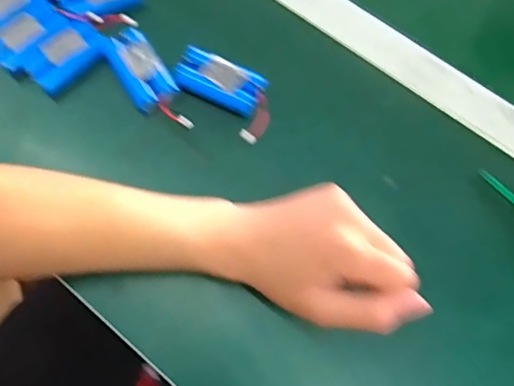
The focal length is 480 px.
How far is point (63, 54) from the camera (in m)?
0.388
